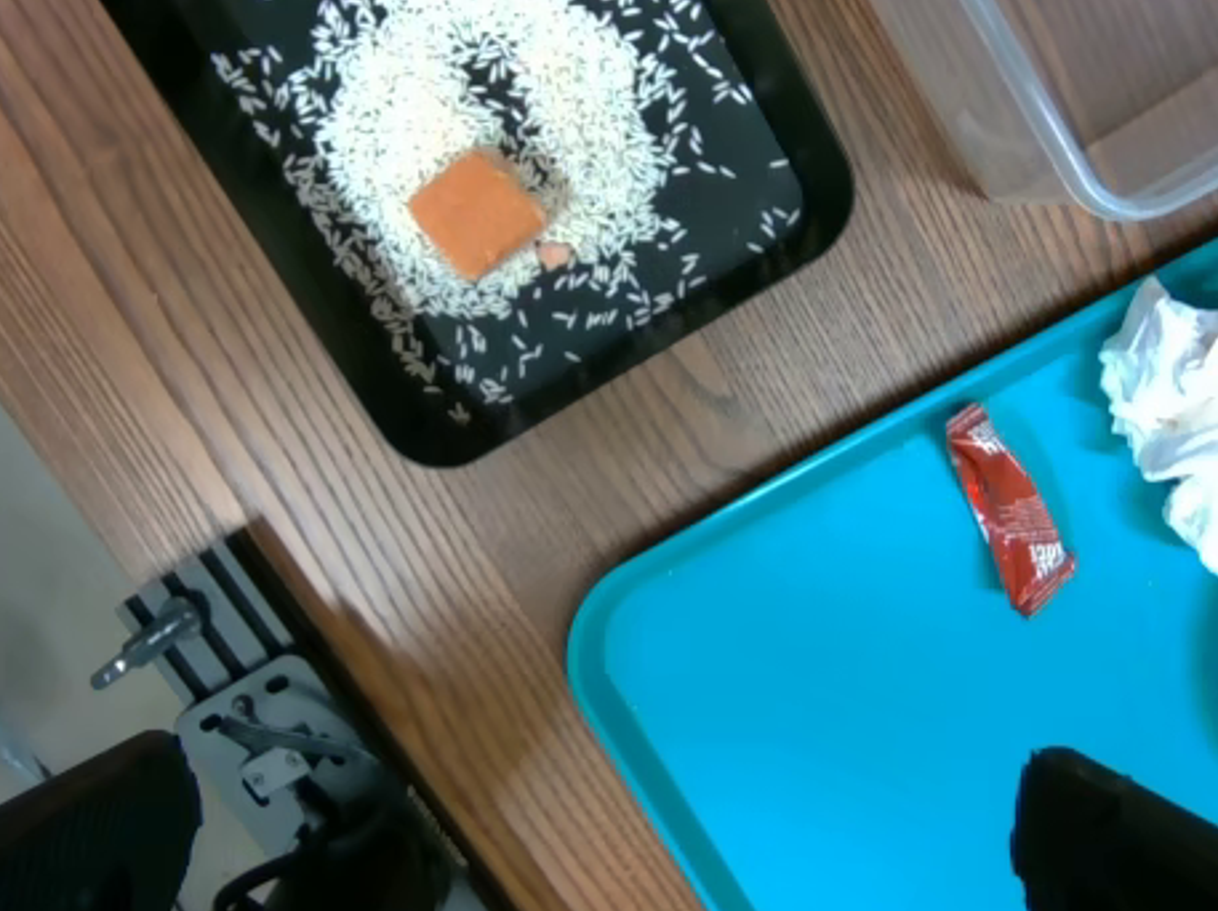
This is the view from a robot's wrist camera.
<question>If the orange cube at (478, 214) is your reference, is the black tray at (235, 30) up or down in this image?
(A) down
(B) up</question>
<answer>B</answer>
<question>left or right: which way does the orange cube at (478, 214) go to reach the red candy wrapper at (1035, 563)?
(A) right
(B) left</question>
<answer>A</answer>
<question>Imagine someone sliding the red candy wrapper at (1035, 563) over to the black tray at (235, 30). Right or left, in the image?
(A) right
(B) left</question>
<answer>B</answer>
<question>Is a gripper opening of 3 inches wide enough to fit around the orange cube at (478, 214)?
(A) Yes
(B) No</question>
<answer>A</answer>
